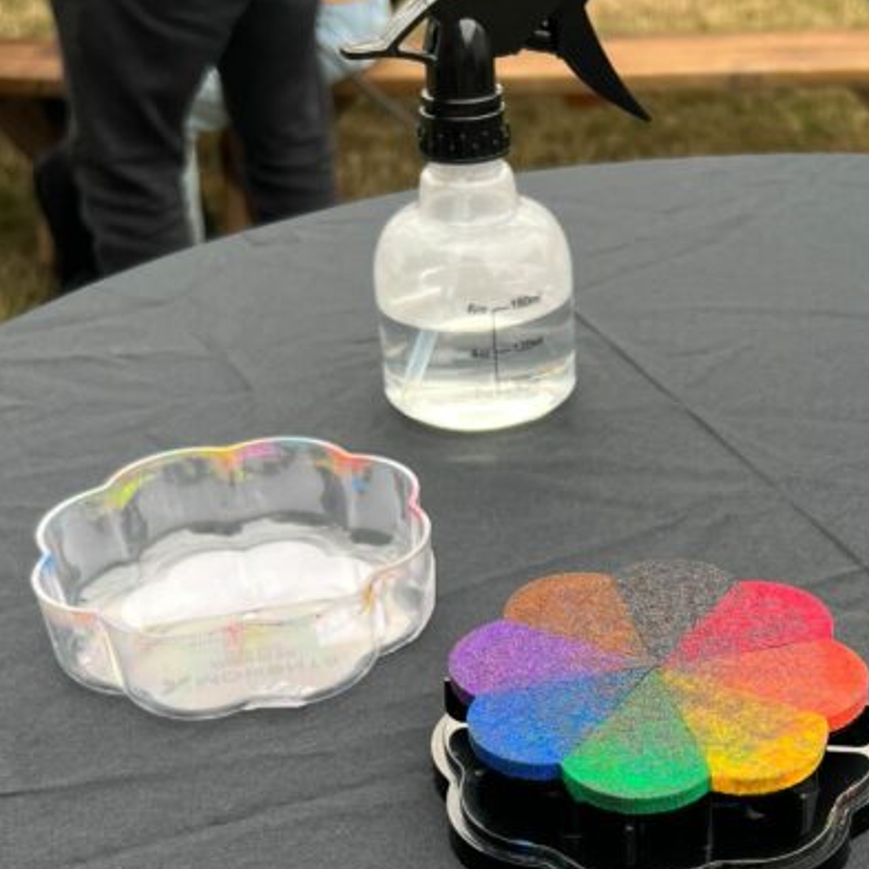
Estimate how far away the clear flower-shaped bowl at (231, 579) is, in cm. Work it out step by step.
Edges: (28, 579), (437, 579)
True size ~ 23.5 cm
Size in the image = 437 - 28 = 409 px
Focal length ~ 1810 px
Distance from the camera = focal length * true size / size in the image = 1810 * 23.5 / 409 = 104.0 cm
